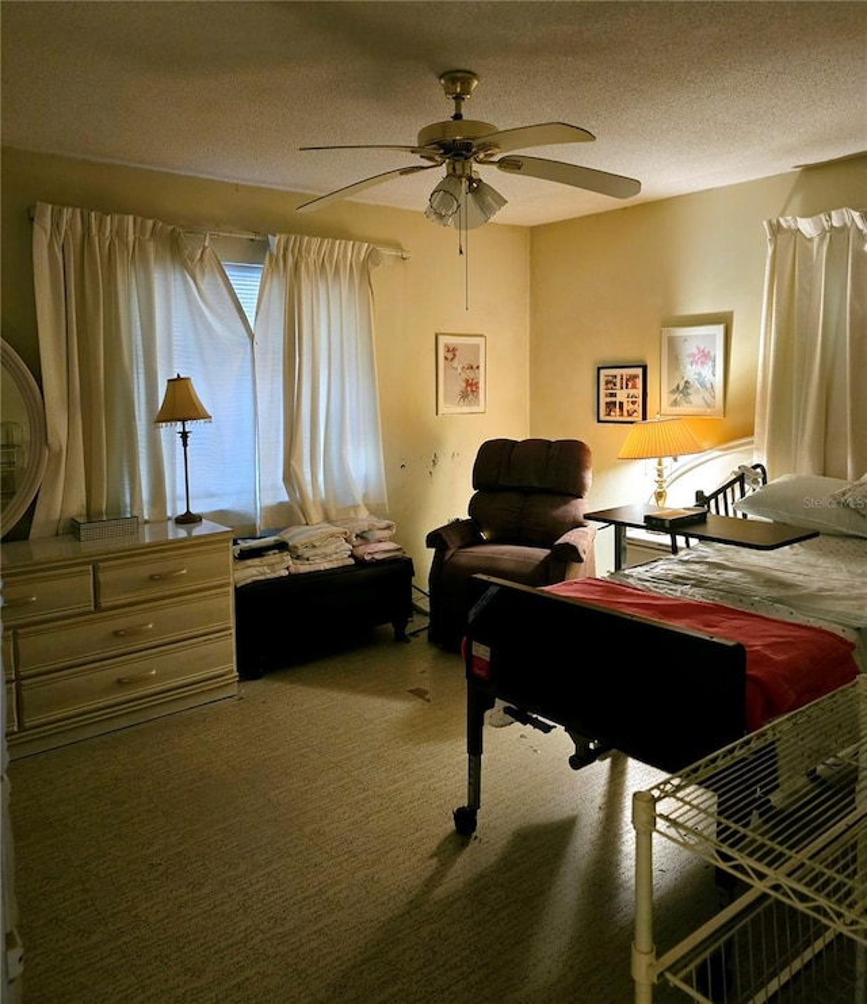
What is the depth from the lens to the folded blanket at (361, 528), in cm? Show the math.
Edges: (343, 532), (395, 525)
Actual span across the line of sight ≈ 29.8 cm
Span in pixels = √((395 − 343)² + (532 − 525)²) = 52 px
Focal length ≈ 760 px
Distance from the camera = focal length × actual span ÷ span in pixels = 760 × 29.8 ÷ 52 = 435.5 cm
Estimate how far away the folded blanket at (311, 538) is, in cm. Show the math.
Edges: (282, 539), (345, 533)
Actual span across the line of sight ≈ 34.3 cm
Span in pixels = √((345 − 282)² + (539 − 533)²) = 63 px
Distance from the camera = focal length × actual span ÷ span in pixels = 760 × 34.3 ÷ 63 = 413.8 cm
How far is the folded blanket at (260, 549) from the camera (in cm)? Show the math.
Edges: (233, 551), (287, 543)
Actual span across the line of sight ≈ 28.3 cm
Span in pixels = √((287 − 233)² + (551 − 543)²) = 55 px
Distance from the camera = focal length × actual span ÷ span in pixels = 760 × 28.3 ÷ 55 = 391.1 cm
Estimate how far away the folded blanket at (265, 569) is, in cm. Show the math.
Edges: (233, 574), (290, 563)
Actual span across the line of sight ≈ 29.5 cm
Span in pixels = √((290 − 233)² + (574 − 563)²) = 58 px
Distance from the camera = focal length × actual span ÷ span in pixels = 760 × 29.5 ÷ 58 = 386.6 cm
